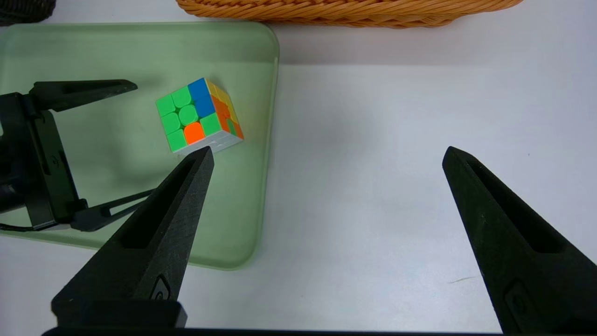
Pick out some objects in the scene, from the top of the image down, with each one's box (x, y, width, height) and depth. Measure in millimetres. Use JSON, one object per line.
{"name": "green plastic tray", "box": [0, 22, 279, 248], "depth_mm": 359}
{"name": "rubik's cube", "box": [156, 78, 88, 77], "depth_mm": 280}

